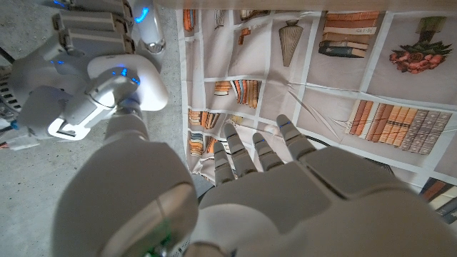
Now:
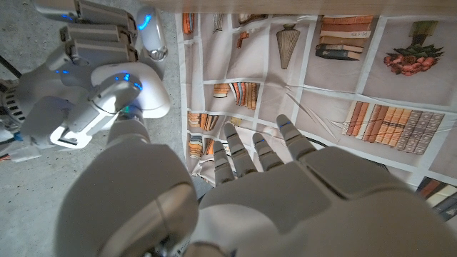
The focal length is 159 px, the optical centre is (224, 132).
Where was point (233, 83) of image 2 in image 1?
[234, 81]
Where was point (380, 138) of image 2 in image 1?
[384, 137]
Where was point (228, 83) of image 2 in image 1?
[229, 81]
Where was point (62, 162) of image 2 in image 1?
[62, 159]
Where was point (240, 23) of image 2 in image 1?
[241, 20]
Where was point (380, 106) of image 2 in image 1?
[384, 104]
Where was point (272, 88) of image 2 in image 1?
[274, 86]
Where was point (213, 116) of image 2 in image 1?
[213, 114]
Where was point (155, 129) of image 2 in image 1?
[155, 127]
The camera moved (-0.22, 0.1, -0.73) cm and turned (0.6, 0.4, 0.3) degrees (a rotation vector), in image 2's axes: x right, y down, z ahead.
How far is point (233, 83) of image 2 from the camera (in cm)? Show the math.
Match in image 1: (234, 81)
Lens distortion: small, but non-square pixels can throw off triangulation
Depth by eye ≈ 74.3 cm
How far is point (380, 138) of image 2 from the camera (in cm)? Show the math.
Match in image 1: (384, 137)
Lens distortion: small
Without the rotation = (384, 137) rotated by (-0.6, -0.4, -0.3) degrees = (382, 138)
Parallax in x = 382 - 380 = 2 px, too small to triangulate
Depth by eye ≈ 46.8 cm
